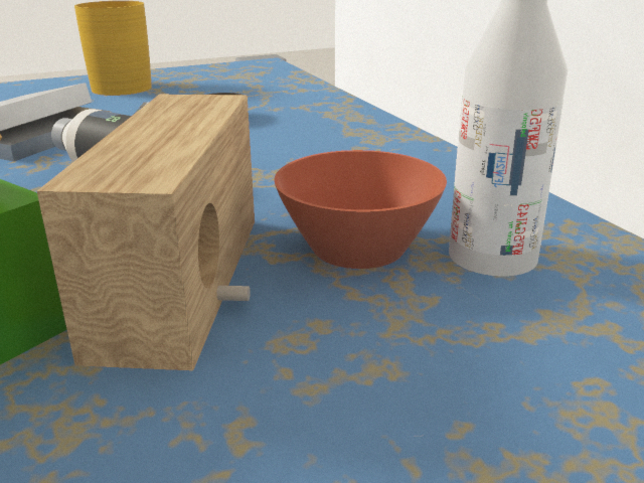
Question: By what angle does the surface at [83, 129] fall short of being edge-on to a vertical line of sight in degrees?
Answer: 41 deg

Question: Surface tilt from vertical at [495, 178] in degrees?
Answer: 0 deg

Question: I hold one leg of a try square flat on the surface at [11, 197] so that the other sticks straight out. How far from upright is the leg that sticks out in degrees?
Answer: 0 deg

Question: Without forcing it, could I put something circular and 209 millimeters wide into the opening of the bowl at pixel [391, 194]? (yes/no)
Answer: no

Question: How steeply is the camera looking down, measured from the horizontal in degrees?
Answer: 26 deg

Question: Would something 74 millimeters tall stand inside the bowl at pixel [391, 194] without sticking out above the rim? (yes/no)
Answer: no

